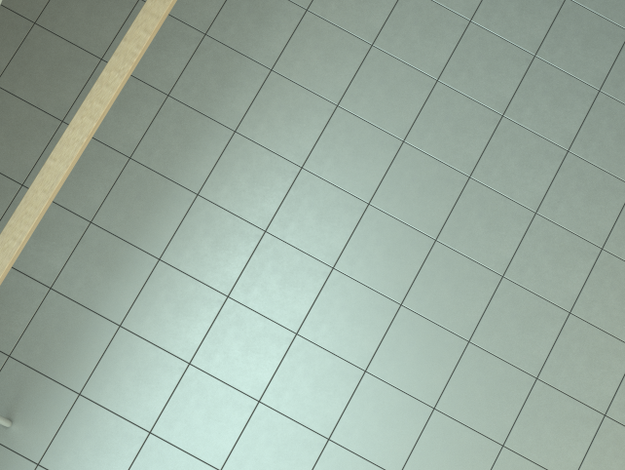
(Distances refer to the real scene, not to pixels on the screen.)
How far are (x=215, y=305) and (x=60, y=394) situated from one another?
721 millimetres

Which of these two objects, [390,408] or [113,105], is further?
[113,105]

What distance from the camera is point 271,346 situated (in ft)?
11.1

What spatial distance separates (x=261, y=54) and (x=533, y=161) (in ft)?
4.15

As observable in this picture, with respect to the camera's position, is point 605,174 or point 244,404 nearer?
point 244,404

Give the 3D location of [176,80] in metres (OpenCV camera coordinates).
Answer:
(-0.58, -0.63, 3.79)

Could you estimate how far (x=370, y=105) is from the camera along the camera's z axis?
381 centimetres

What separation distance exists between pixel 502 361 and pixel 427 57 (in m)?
1.38

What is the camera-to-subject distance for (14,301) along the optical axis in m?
3.38

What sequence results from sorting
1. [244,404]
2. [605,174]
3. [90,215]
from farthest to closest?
[605,174] → [90,215] → [244,404]

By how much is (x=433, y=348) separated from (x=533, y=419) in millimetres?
510

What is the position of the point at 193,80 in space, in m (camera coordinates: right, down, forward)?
(-0.51, -0.63, 3.79)

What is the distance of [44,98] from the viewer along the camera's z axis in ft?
12.2

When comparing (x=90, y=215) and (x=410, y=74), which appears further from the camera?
(x=410, y=74)

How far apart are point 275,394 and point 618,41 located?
7.25 ft

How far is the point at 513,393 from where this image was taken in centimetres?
339

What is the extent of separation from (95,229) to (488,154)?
1.70m

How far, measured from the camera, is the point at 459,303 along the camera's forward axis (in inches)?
138

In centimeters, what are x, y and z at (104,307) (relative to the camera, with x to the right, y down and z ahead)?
(-85, 30, 340)

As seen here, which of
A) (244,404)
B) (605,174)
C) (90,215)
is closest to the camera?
(244,404)

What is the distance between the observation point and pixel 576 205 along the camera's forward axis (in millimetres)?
3712

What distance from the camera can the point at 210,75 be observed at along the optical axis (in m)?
3.80

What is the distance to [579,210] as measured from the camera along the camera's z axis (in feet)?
12.2
